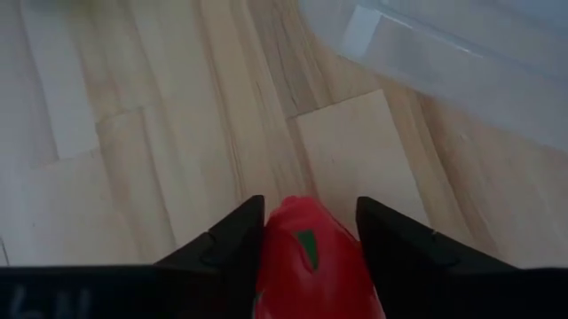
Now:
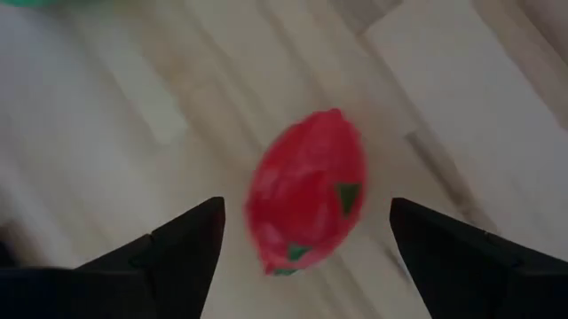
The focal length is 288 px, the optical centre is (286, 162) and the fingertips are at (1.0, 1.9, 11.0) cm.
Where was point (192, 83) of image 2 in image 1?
[118, 110]
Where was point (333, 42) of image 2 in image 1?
[265, 117]
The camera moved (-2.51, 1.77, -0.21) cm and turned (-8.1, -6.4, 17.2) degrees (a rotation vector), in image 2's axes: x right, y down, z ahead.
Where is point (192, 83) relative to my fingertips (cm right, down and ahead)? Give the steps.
Match in image 1: (118, 110)
Lens distortion: small
Corrected for the turn = (118, 110) rotated by (8.1, 6.4, -17.2) degrees = (142, 118)
Disparity in x = 142 − 192 = -50 px
Pixels from centre = 142 − 286 = -144 px
Depth = (focal length × move right − pixels from centre × move ahead) ÷ disparity = (288 × (-2.51) − (-144) × (-0.21)) ÷ (-50) = (-722.88 − 30.24) ÷ (-50) = -753.12 ÷ (-50) = 15.1 cm
Right of the camera = (x − centre x) × depth ÷ focal length = (192 − 286) × 15.1 ÷ 288 = -4.9 cm
Down from the camera = (y − centre y) × depth ÷ focal length = (83 − 162) × 15.1 ÷ 288 = -4.1 cm
Offset = (right, down, depth) − fingertips = (-4.9, -4.1, 15.1) − (1.0, 1.9, 11.0) = (-5.9, -6.0, 4.1) cm
Between the fingers? no
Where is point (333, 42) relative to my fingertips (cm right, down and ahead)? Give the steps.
Match in image 1: (265, 117)
Lens distortion: small
Corrected for the turn = (265, 117) rotated by (8.1, 6.4, -17.2) degrees = (278, 79)
Disparity in x = 278 − 333 = -55 px
Pixels from centre = 278 − 286 = -8 px
Depth = (focal length × move right − pixels from centre × move ahead) ÷ disparity = (288 × (-2.51) − (-8) × (-0.21)) ÷ (-55) = (-722.88 − 1.68) ÷ (-55) = -724.56 ÷ (-55) = 13.2 cm
Right of the camera = (x − centre x) × depth ÷ focal length = (333 − 286) × 13.2 ÷ 288 = 2.2 cm
Down from the camera = (y − centre y) × depth ÷ focal length = (42 − 162) × 13.2 ÷ 288 = -5.5 cm
Offset = (right, down, depth) − fingertips = (2.2, -5.5, 13.2) − (1.0, 1.9, 11.0) = (1.2, -7.4, 2.2) cm
Between the fingers? no
